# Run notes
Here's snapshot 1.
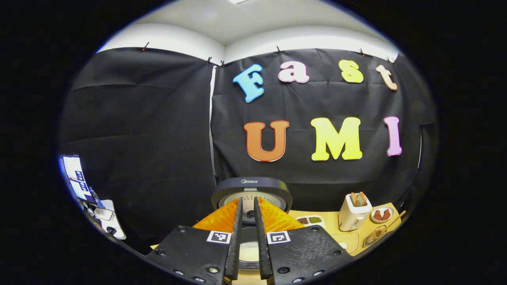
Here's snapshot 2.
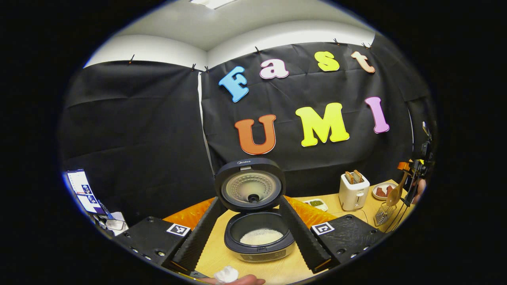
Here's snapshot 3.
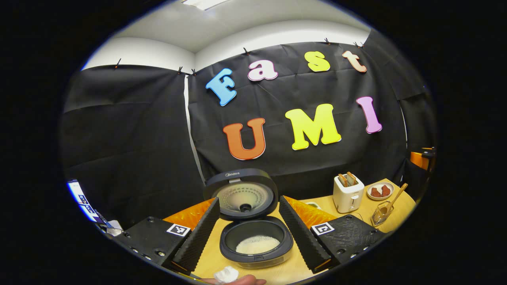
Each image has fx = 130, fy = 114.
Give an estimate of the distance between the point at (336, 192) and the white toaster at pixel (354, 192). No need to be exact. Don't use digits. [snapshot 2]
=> Thirty-eight centimetres
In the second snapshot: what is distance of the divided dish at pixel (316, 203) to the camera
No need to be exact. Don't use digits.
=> Fifty-two centimetres
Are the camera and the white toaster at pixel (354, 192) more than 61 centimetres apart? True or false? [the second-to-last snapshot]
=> False
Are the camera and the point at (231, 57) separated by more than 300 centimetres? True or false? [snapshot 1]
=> False
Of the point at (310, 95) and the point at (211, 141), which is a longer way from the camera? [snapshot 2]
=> The point at (211, 141)
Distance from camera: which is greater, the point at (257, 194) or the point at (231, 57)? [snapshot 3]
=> The point at (231, 57)
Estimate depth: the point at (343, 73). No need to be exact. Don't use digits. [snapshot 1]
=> Fifty-nine centimetres
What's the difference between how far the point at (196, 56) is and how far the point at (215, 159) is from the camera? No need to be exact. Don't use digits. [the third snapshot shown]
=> Thirty-eight centimetres
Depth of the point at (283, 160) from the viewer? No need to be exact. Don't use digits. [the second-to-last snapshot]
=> Eighty-one centimetres
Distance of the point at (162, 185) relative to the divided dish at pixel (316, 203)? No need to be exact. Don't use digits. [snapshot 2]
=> Ninety-five centimetres
